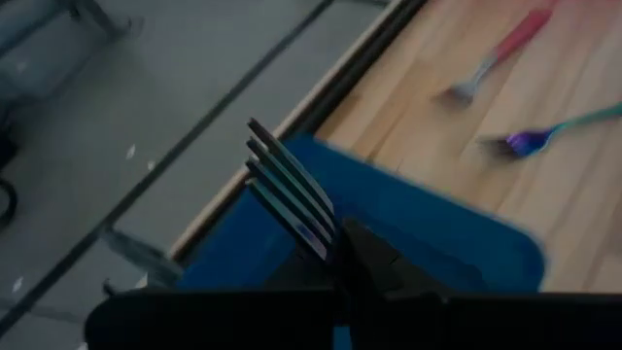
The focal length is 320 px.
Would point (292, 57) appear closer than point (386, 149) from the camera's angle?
No

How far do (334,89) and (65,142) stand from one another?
192.2 centimetres

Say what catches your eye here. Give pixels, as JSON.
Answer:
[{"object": "fork", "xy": [291, 198]}]

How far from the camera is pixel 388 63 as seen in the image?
0.356 m

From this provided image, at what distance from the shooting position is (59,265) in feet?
4.308

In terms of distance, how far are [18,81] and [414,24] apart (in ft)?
8.864

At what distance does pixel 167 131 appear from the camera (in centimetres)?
157.9

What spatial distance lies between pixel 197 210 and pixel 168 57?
3.626 ft

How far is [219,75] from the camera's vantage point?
1.714 m

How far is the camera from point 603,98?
0.925 ft

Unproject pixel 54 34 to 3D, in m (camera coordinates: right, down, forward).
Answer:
(-1.893, -1.051, 2.284)

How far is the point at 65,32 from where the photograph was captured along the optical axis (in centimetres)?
227.3

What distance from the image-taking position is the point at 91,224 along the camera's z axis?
138.4 centimetres

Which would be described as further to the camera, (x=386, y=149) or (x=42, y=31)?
(x=42, y=31)

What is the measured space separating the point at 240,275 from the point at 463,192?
7.60 inches

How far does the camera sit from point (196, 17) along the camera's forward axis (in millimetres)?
2037

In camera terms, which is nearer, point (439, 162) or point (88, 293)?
point (439, 162)

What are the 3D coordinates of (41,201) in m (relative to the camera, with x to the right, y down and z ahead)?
(-1.316, 0.115, 1.507)
